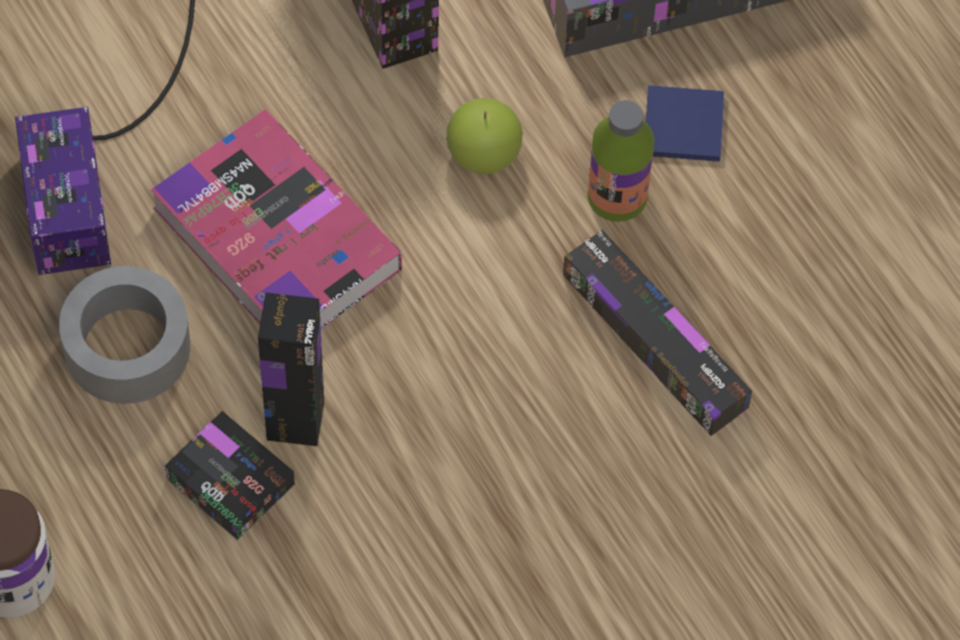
is the camera less than 4 m away from the tile at <685, 122>
Yes or no?

Yes.

is the camera less than 7 m away from the box at <62, 190>
Yes or no?

Yes.

is the camera less than 6 m away from the spot at <822, 623>
Yes or no?

Yes.

is the camera less than 2 m away from the spot at <732, 135>
Yes or no?

No.

